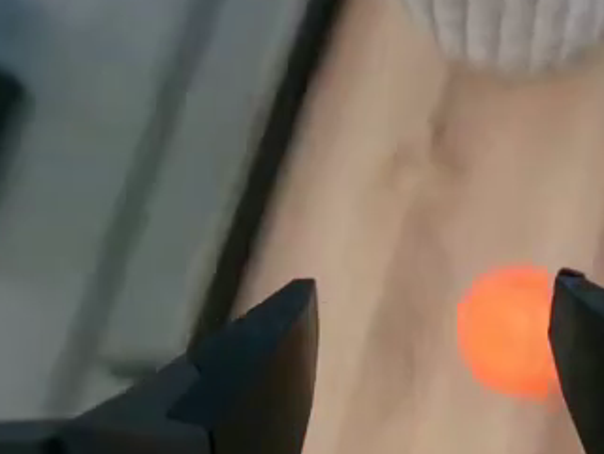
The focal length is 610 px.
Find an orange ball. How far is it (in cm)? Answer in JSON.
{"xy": [507, 302], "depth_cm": 25.0}
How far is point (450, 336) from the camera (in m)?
0.303
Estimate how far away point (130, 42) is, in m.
2.339
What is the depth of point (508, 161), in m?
0.313
